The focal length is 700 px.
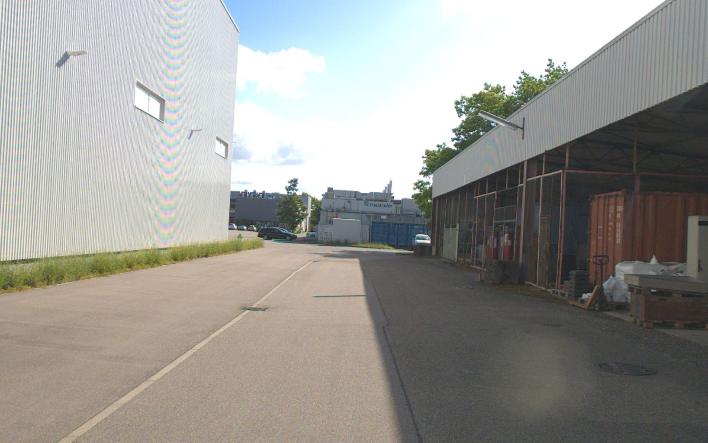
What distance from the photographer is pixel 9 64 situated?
1750 cm

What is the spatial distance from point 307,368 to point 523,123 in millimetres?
17329

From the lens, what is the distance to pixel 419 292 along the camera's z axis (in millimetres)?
18674

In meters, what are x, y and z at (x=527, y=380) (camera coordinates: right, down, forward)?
(1.86, 1.62, 7.49)

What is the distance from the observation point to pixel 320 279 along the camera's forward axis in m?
22.6

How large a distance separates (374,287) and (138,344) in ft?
36.7

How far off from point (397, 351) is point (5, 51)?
13607mm

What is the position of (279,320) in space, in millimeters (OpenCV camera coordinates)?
(-1308, 1649, 12216)

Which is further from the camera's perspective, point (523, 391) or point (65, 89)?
point (65, 89)

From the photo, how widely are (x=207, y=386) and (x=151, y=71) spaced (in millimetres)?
24544

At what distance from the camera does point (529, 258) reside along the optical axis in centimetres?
2254

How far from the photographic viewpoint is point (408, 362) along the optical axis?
325 inches

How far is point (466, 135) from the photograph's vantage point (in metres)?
54.4

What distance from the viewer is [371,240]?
3060 inches

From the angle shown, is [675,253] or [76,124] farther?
[76,124]

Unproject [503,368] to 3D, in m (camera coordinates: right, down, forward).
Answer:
(1.71, 1.61, 8.04)

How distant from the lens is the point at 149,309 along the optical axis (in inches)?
498

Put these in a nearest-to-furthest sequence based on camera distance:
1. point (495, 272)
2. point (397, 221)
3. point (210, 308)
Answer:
point (210, 308) < point (495, 272) < point (397, 221)

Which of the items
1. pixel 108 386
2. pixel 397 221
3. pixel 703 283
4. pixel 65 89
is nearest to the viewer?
pixel 108 386

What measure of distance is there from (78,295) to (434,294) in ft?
28.3

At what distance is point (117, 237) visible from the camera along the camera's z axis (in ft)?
85.3

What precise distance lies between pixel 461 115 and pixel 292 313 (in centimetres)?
4828

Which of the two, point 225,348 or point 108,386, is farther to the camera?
point 225,348
